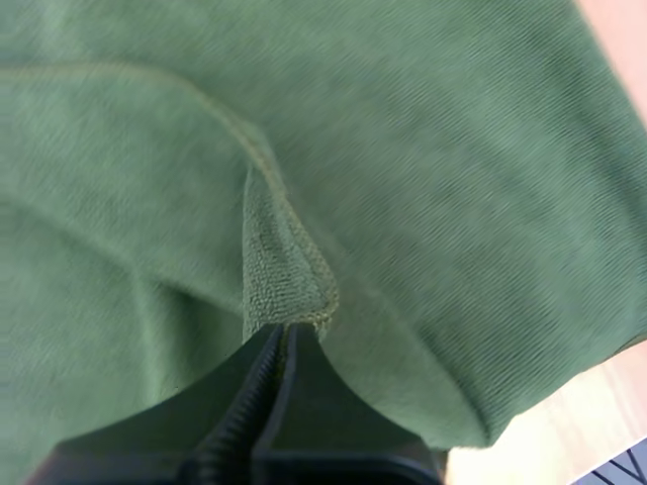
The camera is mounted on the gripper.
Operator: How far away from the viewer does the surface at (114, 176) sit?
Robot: 189 millimeters, roughly.
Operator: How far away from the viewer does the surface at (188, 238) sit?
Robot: 189 millimeters, roughly.
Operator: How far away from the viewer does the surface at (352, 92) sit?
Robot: 207 millimeters, roughly.
